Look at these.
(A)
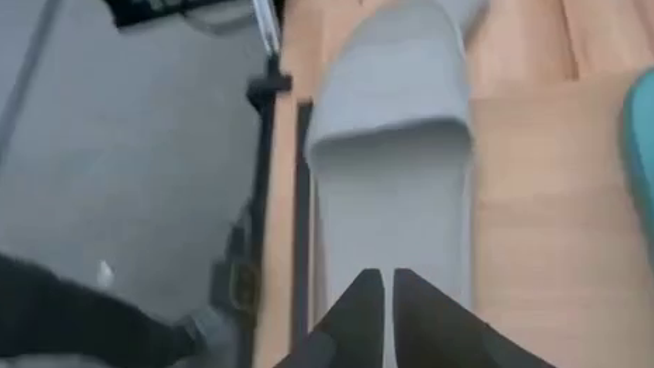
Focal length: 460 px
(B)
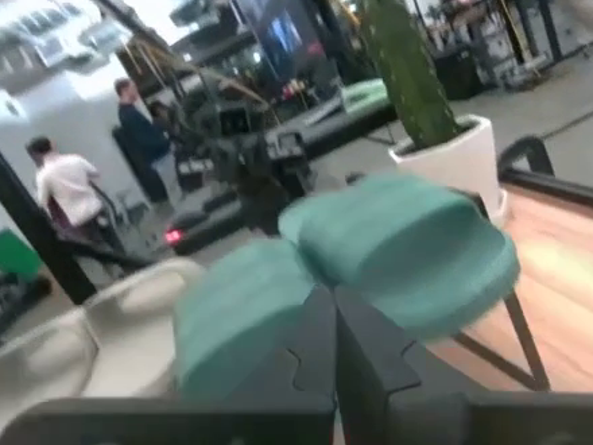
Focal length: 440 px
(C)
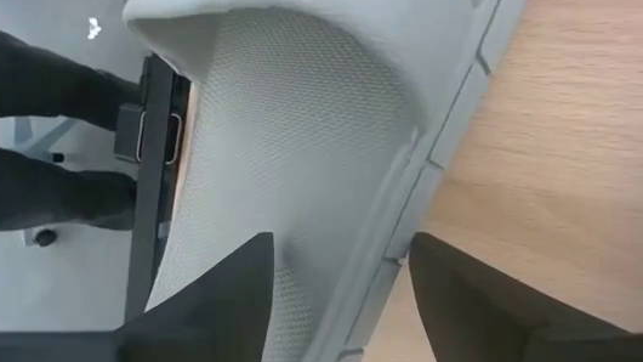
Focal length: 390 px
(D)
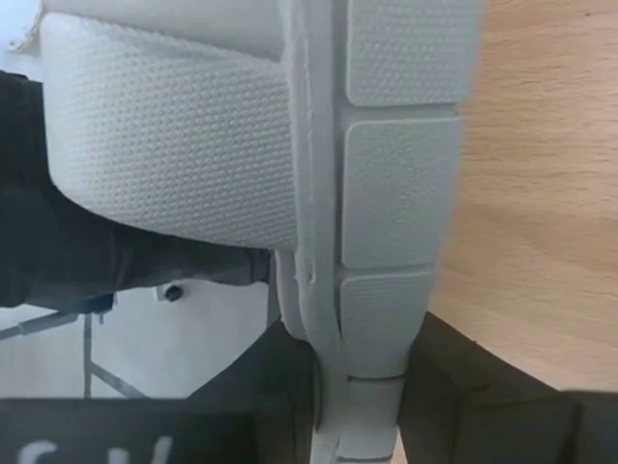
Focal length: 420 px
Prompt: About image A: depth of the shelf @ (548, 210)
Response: 0.263 m

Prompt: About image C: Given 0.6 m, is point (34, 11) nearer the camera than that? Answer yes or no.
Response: No

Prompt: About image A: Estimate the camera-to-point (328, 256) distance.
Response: 0.277 m

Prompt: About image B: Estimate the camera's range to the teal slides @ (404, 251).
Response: 0.256 m

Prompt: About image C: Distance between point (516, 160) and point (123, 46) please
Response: 1.555 m

